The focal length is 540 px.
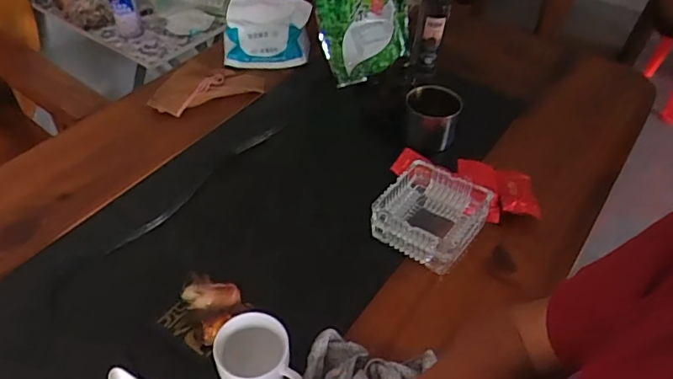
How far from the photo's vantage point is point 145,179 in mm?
829

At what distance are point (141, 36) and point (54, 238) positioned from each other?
779 mm

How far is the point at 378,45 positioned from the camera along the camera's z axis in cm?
98.5

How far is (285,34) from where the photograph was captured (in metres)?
1.008

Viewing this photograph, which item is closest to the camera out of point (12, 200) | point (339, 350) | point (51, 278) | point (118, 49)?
point (339, 350)

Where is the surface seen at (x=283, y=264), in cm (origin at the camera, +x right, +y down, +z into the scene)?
(-7.6, 10.5, 75.7)

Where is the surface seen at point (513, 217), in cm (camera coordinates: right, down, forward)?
(25.5, 4.1, 77.0)

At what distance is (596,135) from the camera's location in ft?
2.964

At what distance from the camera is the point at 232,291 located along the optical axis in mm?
647

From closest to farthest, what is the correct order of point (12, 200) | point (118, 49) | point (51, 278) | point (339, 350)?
point (339, 350) → point (51, 278) → point (12, 200) → point (118, 49)

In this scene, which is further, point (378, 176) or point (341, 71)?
point (341, 71)

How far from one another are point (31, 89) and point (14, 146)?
0.902ft

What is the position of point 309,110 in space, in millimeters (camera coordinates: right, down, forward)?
(-49, -141, 956)

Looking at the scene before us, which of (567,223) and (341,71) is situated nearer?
(567,223)

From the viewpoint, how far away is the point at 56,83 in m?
1.061

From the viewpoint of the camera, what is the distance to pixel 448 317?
0.663 metres

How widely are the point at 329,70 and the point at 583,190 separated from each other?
492 millimetres

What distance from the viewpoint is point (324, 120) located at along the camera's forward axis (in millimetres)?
928

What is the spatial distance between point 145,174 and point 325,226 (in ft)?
0.968

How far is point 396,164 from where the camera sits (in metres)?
0.820

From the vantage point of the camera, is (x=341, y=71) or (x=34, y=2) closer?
(x=341, y=71)

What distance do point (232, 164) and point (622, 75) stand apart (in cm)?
74.6

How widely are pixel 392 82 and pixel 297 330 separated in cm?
45.2
